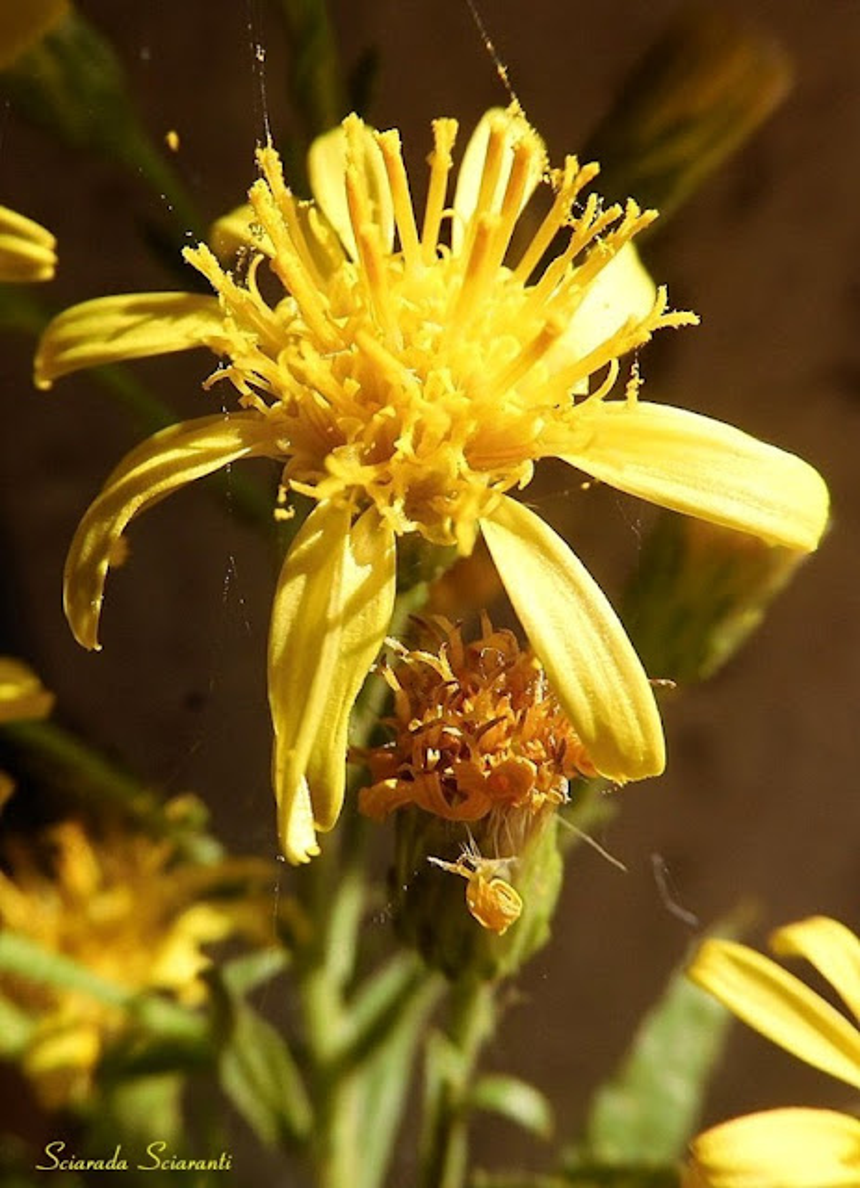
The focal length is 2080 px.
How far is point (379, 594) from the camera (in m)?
0.05
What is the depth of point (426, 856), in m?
0.05
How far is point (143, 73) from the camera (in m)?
0.07
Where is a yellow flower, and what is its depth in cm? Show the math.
Position in the image: (426, 422)
Endpoints: (192, 249), (660, 723)
Apparent size = sqrt((660 - 192)^2 + (723 - 249)^2) = 666 px
Actual size: about 1.6 cm
Depth = focal length * actual size / apparent size = 2080 * 1.6 / 666 = 5.0 cm
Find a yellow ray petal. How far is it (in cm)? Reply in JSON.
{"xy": [307, 663], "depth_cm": 4.8}
